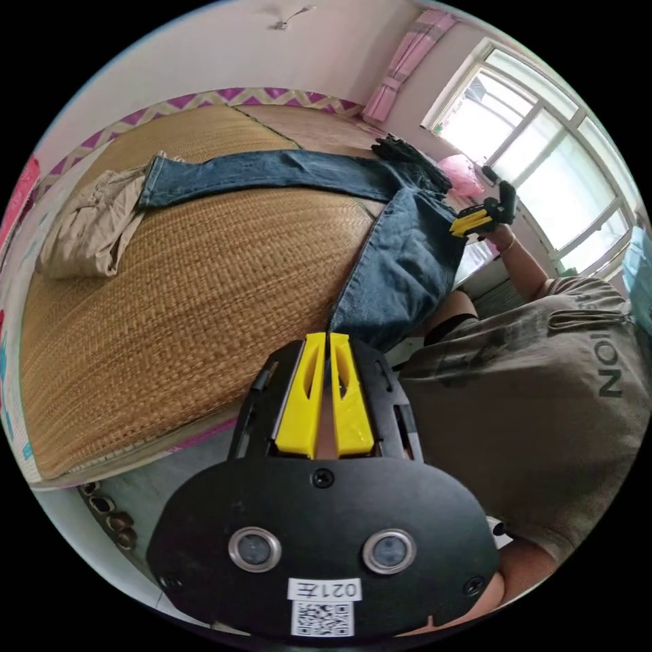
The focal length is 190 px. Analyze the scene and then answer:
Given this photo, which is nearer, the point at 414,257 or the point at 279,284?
the point at 279,284

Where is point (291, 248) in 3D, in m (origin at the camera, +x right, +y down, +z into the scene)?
(-0.074, -0.163, 0.352)

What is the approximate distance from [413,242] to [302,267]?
366mm

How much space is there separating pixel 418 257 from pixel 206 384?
0.568 metres

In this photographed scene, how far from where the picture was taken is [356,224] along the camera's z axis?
45.5cm

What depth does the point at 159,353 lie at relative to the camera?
21.6cm

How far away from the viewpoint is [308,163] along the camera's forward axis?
1.681ft

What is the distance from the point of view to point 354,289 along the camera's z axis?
35.0 cm

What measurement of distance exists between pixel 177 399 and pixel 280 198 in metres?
0.478

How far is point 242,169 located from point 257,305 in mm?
465

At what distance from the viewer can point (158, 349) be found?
218 mm

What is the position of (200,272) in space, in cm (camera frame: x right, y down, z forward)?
(-22.3, -10.2, 27.9)

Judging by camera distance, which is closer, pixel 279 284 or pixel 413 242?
pixel 279 284

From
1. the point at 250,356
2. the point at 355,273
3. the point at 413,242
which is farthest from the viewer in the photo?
the point at 413,242

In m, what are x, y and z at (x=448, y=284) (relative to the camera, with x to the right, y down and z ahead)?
(0.358, -0.138, 0.500)

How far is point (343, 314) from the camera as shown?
32.0cm

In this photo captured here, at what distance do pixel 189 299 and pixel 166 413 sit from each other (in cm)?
17.7

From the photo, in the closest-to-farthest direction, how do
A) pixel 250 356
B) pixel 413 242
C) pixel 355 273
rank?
1. pixel 250 356
2. pixel 355 273
3. pixel 413 242

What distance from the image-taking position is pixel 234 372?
249mm

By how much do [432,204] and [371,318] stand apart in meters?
0.719

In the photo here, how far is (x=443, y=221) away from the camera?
576 millimetres

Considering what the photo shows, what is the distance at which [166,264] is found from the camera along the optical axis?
26.0cm

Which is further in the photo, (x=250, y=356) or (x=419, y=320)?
(x=419, y=320)
